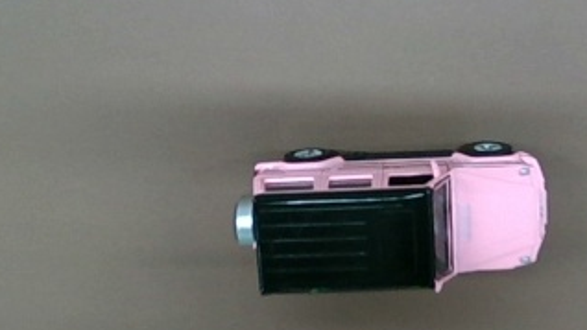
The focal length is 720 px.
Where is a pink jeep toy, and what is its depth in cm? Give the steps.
Pixel: (331, 220)
Opposite edges: (235, 224), (545, 212)
Size in pixels = √((545 − 235)² + (224 − 212)²) = 310 px
True size ≈ 13.0 cm
Depth = focal length × true size ÷ size in pixels = 720 × 13.0 ÷ 310 = 30.2 cm
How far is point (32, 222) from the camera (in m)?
0.33
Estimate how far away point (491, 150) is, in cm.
31.5
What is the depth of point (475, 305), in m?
0.34
